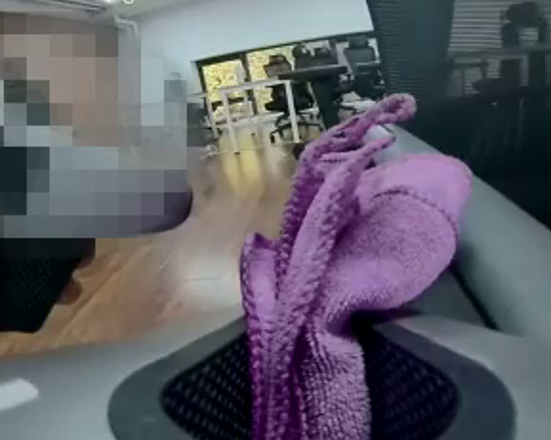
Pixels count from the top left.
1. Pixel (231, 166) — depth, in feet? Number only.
9
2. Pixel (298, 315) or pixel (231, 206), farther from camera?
pixel (231, 206)
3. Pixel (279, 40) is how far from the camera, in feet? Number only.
14
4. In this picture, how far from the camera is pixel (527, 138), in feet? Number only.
1
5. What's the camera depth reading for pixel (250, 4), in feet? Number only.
13
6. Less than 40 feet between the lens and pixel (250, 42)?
yes
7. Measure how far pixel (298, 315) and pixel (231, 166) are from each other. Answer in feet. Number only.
9
